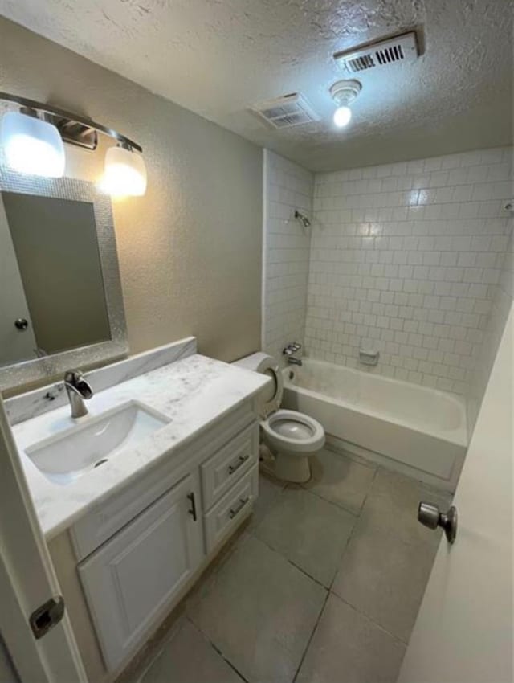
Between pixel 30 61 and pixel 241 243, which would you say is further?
pixel 241 243

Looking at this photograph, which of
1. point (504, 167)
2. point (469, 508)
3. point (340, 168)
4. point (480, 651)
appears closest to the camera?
point (480, 651)

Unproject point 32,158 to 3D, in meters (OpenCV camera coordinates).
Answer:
(-0.71, -0.58, 0.90)

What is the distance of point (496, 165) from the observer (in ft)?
6.23

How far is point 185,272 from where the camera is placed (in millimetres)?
1579

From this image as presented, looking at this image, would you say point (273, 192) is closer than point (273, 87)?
No

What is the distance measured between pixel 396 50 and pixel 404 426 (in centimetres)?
190

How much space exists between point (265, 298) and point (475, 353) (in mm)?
1660

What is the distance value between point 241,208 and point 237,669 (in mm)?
2220

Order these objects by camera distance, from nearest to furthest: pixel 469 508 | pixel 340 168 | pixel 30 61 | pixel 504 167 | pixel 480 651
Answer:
pixel 480 651 < pixel 469 508 < pixel 30 61 < pixel 504 167 < pixel 340 168

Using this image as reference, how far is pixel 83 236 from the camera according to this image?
1.16 m

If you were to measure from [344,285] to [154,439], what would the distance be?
7.27ft

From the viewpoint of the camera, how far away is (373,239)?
95.7 inches

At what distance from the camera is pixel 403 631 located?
1.18 m

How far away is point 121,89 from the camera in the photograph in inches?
45.5

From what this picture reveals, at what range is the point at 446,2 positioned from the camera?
0.80 metres

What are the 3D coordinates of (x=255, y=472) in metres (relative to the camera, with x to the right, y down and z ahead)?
(-0.01, 0.70, 1.53)

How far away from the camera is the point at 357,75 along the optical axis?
1.12 m

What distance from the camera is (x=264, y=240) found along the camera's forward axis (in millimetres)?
2086

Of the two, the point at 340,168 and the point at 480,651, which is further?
the point at 340,168

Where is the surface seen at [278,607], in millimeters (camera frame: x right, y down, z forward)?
(93, 1163, 1258)

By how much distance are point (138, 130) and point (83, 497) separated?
1403 mm

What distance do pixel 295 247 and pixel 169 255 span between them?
1.34 m
